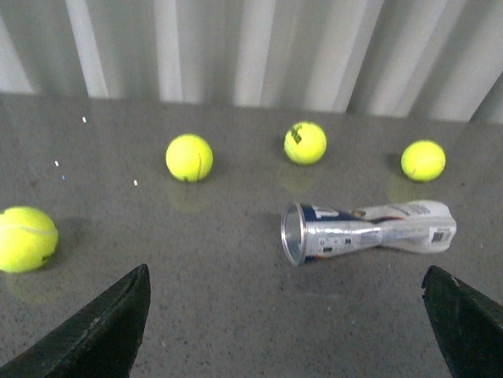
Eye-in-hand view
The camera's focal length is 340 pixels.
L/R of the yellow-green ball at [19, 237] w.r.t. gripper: Left.
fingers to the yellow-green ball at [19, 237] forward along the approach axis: 19.3 cm.
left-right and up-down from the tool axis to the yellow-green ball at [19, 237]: 23.6 cm left, then 11.9 cm down.
